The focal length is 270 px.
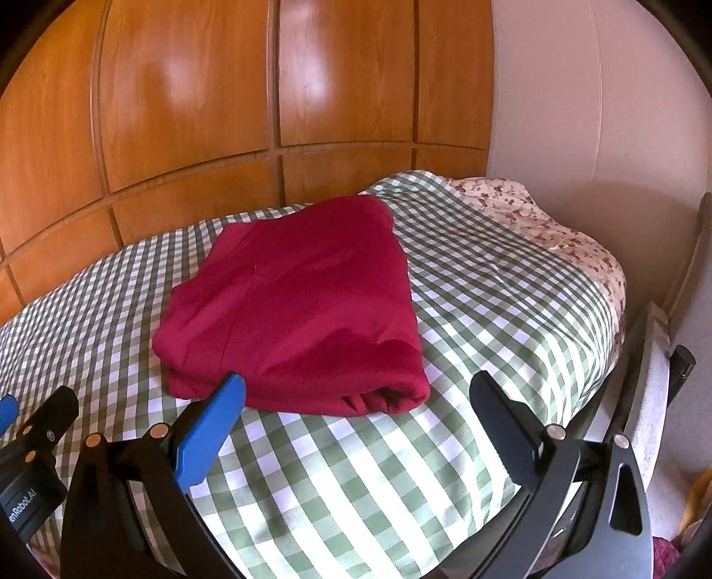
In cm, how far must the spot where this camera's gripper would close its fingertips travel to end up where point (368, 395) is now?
7.4

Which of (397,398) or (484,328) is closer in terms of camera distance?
(397,398)

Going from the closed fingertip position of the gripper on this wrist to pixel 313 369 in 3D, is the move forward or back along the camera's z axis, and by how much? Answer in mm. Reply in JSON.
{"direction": "forward", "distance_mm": 56}

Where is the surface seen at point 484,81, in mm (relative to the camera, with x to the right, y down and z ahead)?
(432, -716, 607)

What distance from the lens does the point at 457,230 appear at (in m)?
0.483

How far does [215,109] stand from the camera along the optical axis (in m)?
0.415

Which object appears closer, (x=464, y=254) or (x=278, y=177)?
(x=464, y=254)

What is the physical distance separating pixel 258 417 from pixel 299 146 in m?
0.575

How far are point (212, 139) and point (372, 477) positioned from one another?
63.0cm

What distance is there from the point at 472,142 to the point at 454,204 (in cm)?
37.9

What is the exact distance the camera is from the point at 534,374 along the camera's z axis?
0.725 feet

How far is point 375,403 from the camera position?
19.3 cm

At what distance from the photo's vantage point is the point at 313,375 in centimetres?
18.1

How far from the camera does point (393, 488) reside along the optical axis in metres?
0.150

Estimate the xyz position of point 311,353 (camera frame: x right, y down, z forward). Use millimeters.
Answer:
(-31, 40, 196)

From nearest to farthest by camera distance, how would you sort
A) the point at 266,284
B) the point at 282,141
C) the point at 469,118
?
the point at 266,284, the point at 282,141, the point at 469,118

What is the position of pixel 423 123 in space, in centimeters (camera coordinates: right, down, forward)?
(19.7, -49.4, 63.4)

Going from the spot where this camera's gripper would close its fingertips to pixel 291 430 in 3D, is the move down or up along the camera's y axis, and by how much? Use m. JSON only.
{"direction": "down", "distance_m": 0.062}

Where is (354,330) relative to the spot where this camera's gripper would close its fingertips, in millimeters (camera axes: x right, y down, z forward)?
(0, -12, 82)

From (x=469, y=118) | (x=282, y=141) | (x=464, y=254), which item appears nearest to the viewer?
(x=464, y=254)

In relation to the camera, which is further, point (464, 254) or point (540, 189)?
point (540, 189)

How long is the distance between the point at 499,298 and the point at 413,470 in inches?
9.67

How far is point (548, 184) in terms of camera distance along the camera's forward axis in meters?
0.649

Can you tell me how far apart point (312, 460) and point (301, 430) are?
0.085 ft

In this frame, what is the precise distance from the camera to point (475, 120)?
0.690 m

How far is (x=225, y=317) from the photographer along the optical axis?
0.688ft

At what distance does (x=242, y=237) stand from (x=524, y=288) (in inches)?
15.41
